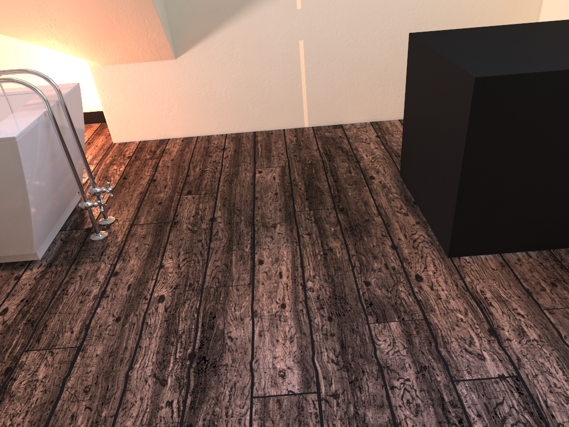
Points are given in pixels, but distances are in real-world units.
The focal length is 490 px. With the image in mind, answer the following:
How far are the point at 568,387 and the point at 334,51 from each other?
256cm

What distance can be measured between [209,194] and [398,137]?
138 cm

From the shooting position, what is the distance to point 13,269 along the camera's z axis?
2290mm

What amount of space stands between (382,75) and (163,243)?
202 centimetres

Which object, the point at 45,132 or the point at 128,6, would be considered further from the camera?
the point at 128,6

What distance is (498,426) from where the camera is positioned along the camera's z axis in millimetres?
1431

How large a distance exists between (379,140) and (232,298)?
180cm

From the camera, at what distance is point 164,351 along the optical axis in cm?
178

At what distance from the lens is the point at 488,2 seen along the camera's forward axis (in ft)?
10.6

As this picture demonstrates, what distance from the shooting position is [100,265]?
2270 millimetres

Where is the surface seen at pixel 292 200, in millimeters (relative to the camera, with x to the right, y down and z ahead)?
(44, -178, 2674)

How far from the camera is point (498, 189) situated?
1.92 meters

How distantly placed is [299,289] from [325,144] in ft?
5.13

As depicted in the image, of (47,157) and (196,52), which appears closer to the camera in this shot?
(47,157)

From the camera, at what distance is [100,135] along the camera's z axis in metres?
3.82

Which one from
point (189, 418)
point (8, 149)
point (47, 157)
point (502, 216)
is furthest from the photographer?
point (47, 157)

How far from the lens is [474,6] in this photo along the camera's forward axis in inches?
127

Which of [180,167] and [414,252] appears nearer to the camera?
[414,252]

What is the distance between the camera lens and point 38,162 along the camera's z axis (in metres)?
2.07

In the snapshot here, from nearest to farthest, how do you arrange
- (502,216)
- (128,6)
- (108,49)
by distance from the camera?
1. (502,216)
2. (128,6)
3. (108,49)

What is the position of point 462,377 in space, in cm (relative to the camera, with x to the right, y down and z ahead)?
(57, 46, 158)

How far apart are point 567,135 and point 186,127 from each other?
256cm

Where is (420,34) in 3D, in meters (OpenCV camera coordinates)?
(0.65, -0.94, 2.34)
